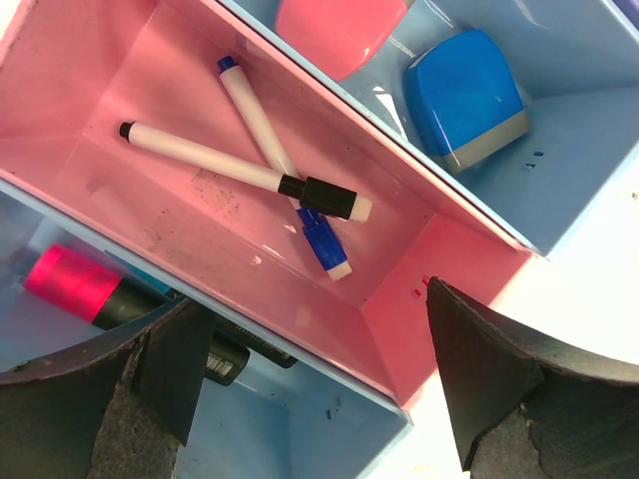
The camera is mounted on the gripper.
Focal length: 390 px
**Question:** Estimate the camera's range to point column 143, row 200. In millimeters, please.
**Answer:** 160 millimeters.

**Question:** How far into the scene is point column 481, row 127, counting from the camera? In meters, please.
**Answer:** 0.182 meters.

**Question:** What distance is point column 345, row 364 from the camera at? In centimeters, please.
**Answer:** 14.6 centimeters.

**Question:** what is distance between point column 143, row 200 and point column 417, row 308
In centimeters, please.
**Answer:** 12.8 centimeters.

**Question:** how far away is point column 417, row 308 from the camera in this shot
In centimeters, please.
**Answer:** 17.9 centimeters.

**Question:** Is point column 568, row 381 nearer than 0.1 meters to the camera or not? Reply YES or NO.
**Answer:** YES.

